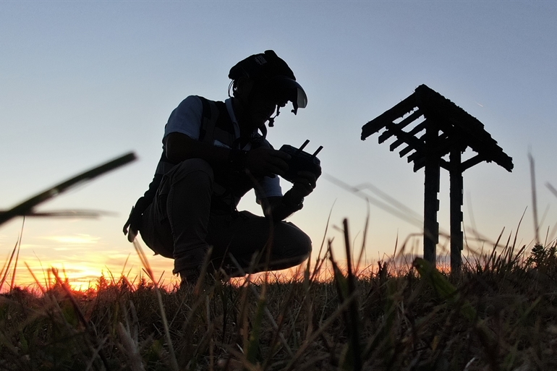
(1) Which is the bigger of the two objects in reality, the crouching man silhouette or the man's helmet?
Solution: my pick is the crouching man silhouette
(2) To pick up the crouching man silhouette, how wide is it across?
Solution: I'd say 0.63 metres.
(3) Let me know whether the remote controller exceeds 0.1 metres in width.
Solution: Yes
